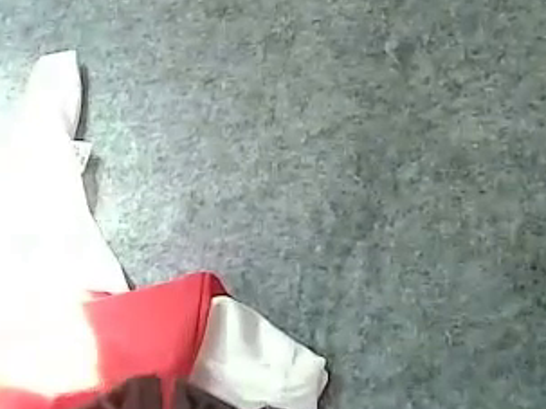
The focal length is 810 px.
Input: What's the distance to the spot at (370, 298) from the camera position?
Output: 12.0 in
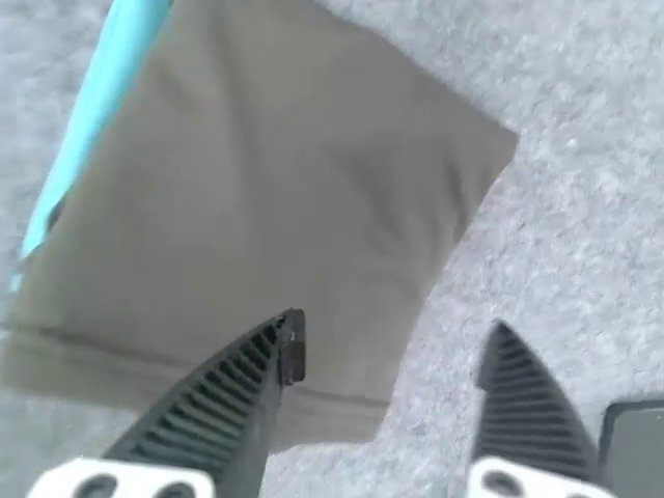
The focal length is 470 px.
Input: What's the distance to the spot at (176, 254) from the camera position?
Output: 6.7 in
